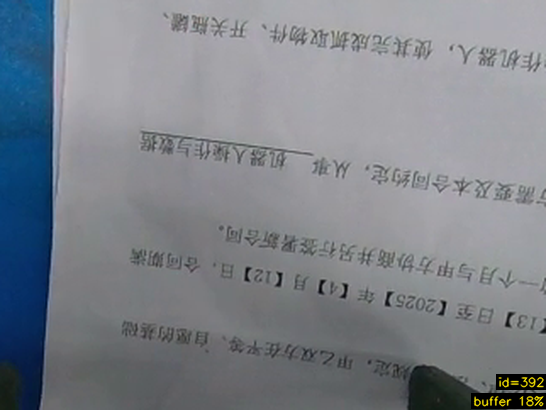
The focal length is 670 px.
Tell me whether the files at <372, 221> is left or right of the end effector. right
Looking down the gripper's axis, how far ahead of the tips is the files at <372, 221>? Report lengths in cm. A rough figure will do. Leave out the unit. 2
